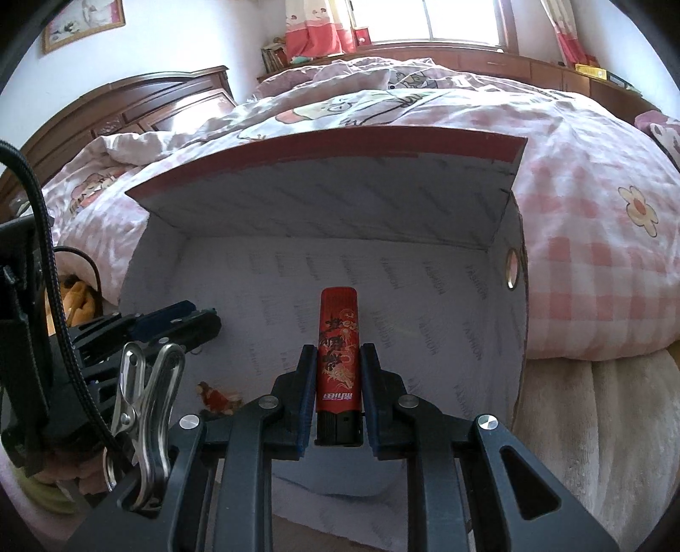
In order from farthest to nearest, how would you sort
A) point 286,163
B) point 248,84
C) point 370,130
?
1. point 248,84
2. point 286,163
3. point 370,130

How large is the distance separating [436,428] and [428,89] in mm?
356

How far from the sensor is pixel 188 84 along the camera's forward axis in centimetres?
106.8

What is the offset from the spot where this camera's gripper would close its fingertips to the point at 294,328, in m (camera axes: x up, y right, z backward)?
(0.008, -0.031, -0.037)

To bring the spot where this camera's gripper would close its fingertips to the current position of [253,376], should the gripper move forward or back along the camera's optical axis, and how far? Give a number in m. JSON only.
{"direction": "forward", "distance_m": 0.033}

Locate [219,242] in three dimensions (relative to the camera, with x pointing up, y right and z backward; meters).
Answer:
(0.040, -0.112, -0.220)

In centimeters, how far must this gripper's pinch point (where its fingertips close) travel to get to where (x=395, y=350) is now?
3.3

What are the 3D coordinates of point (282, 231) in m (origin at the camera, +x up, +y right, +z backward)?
(0.041, -0.044, -0.190)

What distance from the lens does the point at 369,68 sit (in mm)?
730

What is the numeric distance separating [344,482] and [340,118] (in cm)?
32.8

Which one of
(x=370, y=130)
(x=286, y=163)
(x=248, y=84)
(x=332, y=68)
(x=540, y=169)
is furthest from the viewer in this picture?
(x=248, y=84)

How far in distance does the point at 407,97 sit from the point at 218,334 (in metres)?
0.313

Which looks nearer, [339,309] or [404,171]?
[404,171]

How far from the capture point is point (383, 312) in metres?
0.153

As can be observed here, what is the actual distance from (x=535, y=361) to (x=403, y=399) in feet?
0.422

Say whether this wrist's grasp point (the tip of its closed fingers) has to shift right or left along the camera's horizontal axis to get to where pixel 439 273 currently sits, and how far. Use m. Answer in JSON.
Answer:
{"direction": "right", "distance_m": 0.059}

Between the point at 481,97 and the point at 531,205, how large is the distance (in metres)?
0.177

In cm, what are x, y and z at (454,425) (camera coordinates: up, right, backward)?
(-4.5, 3.6, -6.9)

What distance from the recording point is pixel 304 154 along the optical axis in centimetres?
10.7

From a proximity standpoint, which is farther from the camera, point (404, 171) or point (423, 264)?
point (423, 264)

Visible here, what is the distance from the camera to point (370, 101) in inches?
9.86

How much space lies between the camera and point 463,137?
76 mm

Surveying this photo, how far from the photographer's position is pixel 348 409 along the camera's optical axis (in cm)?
9.9

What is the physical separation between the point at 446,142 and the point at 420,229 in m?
0.069

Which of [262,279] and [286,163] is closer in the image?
[286,163]

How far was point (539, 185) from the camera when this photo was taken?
0.436 feet

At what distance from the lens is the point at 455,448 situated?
0.063 meters
